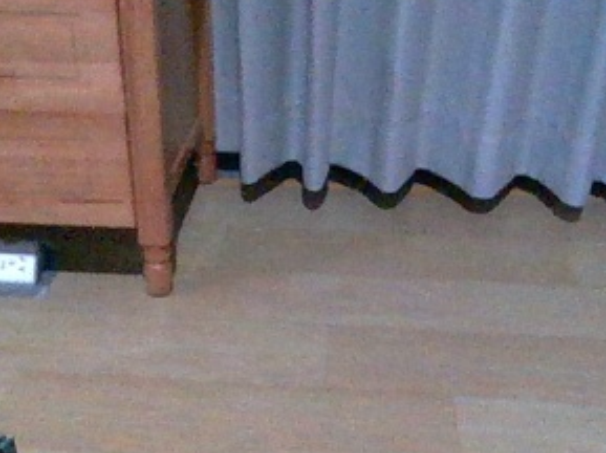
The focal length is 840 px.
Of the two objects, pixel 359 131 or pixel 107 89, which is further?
pixel 359 131

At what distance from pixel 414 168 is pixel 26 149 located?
1.974ft

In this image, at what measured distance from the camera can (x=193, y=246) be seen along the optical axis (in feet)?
3.979

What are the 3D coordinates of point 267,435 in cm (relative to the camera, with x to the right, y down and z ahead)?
(-3.8, 22.1, 87.3)

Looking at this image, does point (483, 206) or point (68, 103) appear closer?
point (68, 103)

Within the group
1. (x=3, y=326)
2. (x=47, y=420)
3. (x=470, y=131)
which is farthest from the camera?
(x=470, y=131)

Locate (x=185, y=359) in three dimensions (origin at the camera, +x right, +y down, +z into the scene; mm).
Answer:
(-140, 159, 984)

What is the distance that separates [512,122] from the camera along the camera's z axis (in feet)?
4.101

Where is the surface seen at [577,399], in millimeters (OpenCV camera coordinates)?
(306, 194, 926)

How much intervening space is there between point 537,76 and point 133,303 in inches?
25.63

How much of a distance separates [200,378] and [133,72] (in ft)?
1.149

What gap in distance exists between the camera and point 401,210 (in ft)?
4.281

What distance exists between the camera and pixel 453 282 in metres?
1.135

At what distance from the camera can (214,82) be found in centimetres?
129.3

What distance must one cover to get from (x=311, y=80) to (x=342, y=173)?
0.774 feet

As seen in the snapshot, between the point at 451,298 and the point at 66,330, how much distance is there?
0.497m

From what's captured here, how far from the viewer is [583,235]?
124.4 centimetres

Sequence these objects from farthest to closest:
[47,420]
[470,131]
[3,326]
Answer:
1. [470,131]
2. [3,326]
3. [47,420]

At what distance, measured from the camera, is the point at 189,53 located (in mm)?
1163

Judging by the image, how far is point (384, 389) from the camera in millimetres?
941

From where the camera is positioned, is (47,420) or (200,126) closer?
(47,420)

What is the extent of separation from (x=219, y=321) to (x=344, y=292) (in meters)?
0.177

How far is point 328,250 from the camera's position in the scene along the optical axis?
1204 mm
